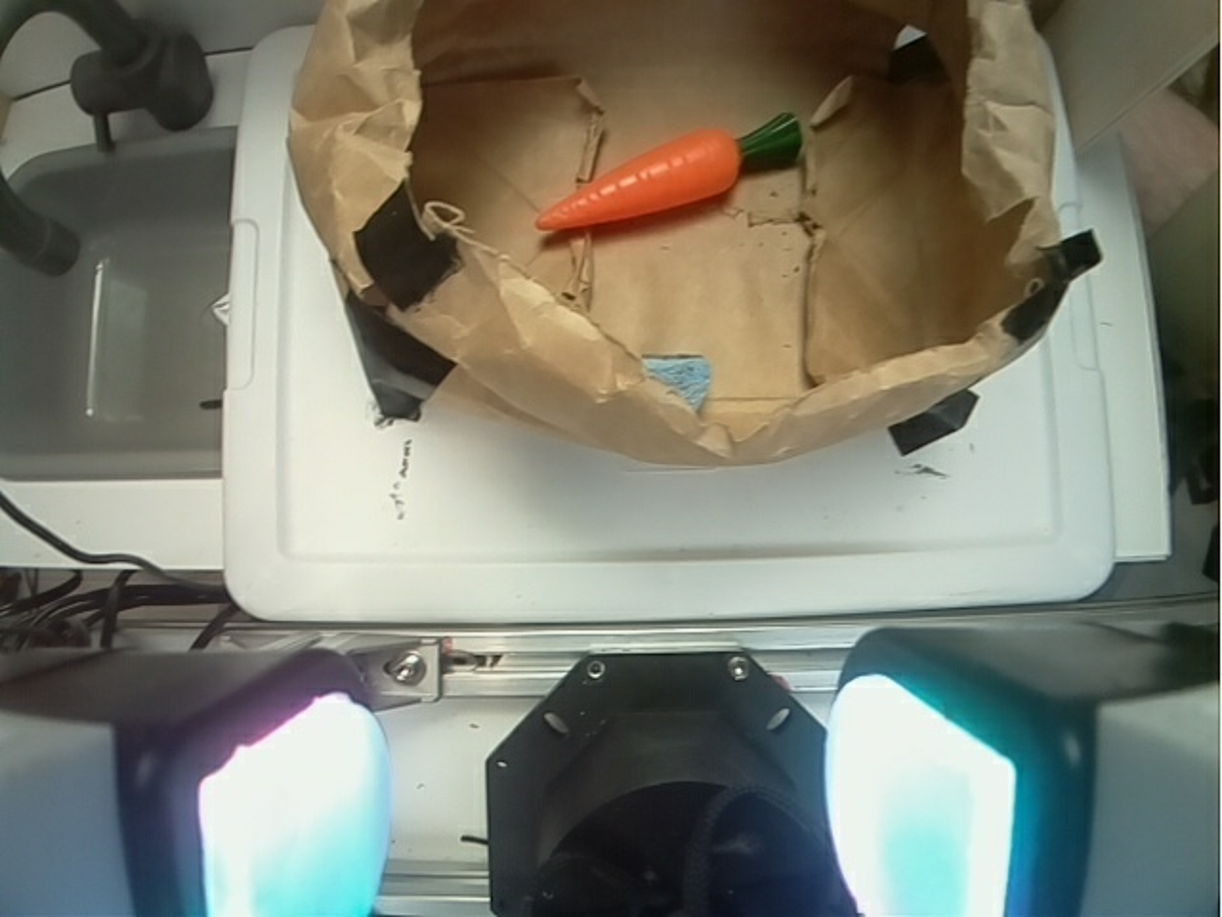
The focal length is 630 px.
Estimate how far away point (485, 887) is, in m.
0.272
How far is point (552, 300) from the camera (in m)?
0.164
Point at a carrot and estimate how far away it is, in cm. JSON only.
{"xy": [697, 167], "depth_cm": 26.9}
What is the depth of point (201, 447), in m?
0.310
